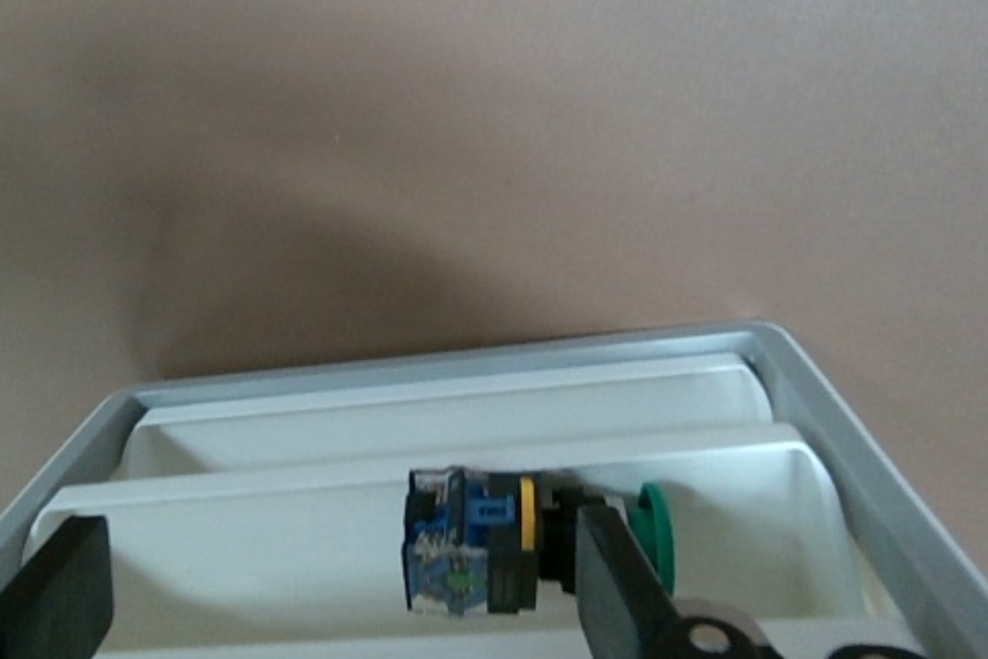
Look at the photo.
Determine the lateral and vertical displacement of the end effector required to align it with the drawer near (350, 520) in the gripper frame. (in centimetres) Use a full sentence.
The in-plane displacement from the gripper axis to the drawer near (350, 520) amounts to 0.5 cm left and 3.8 cm down.
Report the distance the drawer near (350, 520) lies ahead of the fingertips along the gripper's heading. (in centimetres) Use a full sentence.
Measured along the approach axis, the fingertips are short of the drawer near (350, 520) by 8.5 cm.
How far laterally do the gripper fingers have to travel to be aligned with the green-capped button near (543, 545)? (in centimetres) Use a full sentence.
Relative to the jaws, the side-to-side position of the green-capped button near (543, 545) is 5.1 cm right.
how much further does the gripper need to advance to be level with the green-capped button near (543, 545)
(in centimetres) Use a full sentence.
In the gripper's forward direction, the gap from the tips to the green-capped button near (543, 545) measures 5.5 cm.
